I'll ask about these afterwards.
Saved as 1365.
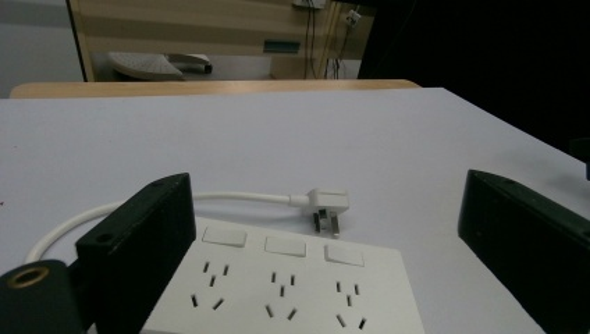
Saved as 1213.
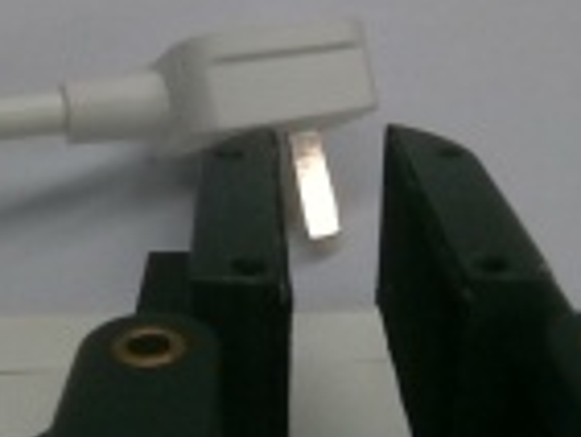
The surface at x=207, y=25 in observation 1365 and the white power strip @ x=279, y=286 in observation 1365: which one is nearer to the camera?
The white power strip @ x=279, y=286 in observation 1365
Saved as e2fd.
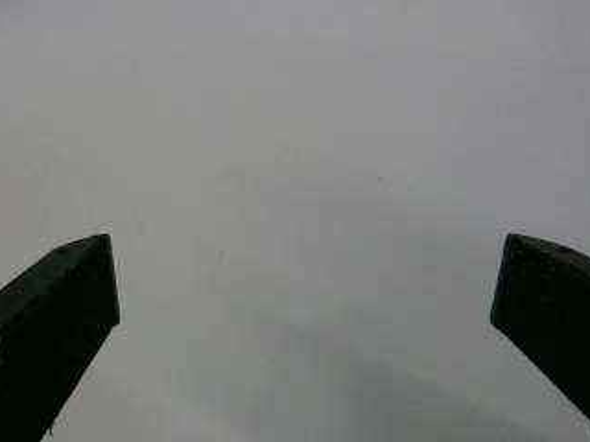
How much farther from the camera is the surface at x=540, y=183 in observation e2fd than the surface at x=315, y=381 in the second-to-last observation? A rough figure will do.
61 mm
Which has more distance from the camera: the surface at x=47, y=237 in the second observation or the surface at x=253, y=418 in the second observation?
The surface at x=47, y=237 in the second observation
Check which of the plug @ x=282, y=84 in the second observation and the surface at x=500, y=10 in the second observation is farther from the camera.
The surface at x=500, y=10 in the second observation
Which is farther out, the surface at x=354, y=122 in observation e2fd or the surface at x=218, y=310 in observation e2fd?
The surface at x=354, y=122 in observation e2fd
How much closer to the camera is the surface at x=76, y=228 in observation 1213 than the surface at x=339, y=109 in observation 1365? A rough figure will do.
342 mm
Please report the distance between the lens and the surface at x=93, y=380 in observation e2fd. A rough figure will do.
138 mm
